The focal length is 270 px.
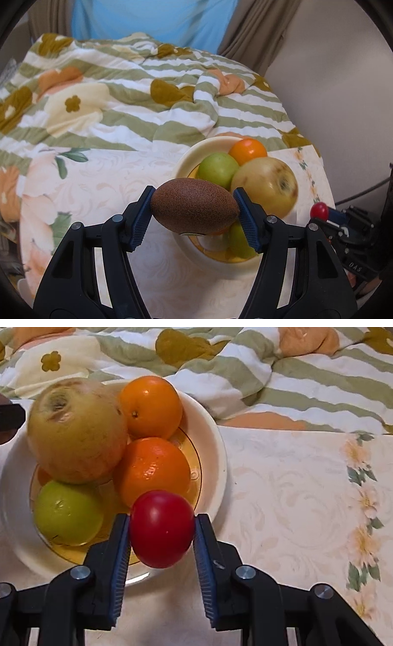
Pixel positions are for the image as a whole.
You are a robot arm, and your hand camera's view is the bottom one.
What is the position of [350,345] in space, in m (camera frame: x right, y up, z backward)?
(0.491, 0.404, -0.621)

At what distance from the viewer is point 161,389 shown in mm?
207

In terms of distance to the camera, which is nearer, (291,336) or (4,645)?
(4,645)

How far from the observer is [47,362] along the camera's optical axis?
0.57 metres

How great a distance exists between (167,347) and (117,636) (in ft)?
1.95

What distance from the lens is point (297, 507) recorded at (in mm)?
217

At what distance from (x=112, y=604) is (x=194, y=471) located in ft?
0.55

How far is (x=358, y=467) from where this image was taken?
0.775 feet

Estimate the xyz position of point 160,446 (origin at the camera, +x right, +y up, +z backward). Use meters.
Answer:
(-0.026, 0.028, -0.187)

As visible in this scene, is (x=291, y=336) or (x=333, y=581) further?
(x=291, y=336)

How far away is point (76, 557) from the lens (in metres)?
0.19

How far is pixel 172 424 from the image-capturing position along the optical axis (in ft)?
0.72

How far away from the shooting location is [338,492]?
22.2cm

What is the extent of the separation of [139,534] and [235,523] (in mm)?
117

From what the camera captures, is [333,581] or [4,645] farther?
[333,581]

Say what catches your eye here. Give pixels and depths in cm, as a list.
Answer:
- red tomato [162,529]: 11.1 cm
- large yellow-brown apple [76,431]: 13.6 cm
- cream patterned cloth [310,498]: 22.1 cm
- striped floral blanket [203,335]: 64.9 cm
- green apple [68,511]: 16.2 cm

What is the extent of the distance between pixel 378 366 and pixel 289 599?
2.620ft

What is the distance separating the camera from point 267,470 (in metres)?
0.24
